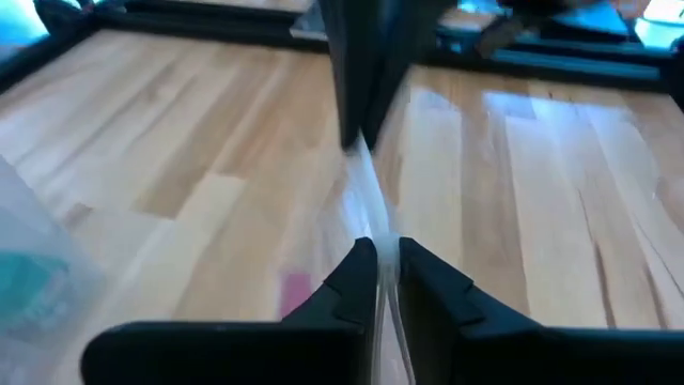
1. What's the 3D distance the spot at (479, 221) to the spot at (172, 242)? A rough figure will do. Don't use digits.
Twenty-four centimetres.
2. Estimate depth: the spot at (277, 61). A rough figure will do. Don't use digits.
Forty-three centimetres.
3. Next: the spot at (479, 221) or the spot at (319, 123), which is closer to the camera?
The spot at (479, 221).
